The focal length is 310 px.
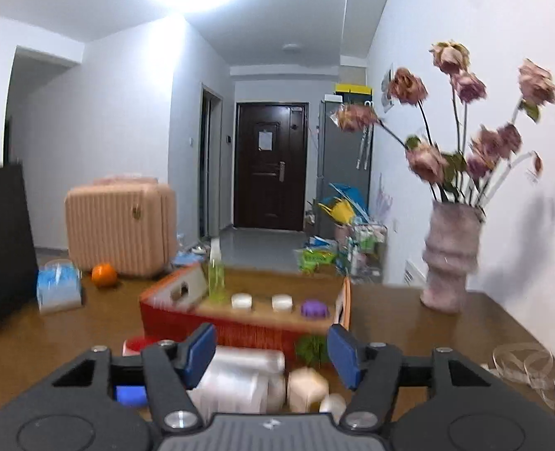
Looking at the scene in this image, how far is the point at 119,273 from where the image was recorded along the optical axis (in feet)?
2.35

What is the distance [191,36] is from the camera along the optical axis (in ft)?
9.78

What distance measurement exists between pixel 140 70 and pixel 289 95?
2626mm

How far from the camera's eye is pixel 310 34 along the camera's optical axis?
10.551ft

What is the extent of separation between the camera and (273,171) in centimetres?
500.3

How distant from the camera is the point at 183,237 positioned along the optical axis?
3373mm

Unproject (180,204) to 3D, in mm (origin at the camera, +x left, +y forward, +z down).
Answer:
(1057, 3264, -239)

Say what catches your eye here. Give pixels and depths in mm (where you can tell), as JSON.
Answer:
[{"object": "small white round cap", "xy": [332, 405]}, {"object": "cream cube-shaped block", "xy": [307, 389], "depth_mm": 310}, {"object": "green spray bottle", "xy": [215, 279], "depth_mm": 611}, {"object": "purple ridged cap", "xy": [314, 309], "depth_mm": 569}, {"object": "white squat plastic bottle", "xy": [237, 376], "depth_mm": 292}]

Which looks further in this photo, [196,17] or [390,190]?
[196,17]

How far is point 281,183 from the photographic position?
5.02m

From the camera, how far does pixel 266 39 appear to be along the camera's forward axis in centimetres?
342.1

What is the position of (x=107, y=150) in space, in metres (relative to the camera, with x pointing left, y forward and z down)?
(1.826, 2.901, -0.850)

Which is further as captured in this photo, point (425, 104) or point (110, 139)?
point (110, 139)

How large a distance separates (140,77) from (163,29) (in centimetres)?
59.4

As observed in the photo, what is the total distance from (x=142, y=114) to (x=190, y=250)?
1.59 metres

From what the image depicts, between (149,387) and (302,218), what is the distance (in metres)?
5.04

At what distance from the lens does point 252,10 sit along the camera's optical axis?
8.619ft

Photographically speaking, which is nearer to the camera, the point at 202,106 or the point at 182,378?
the point at 182,378
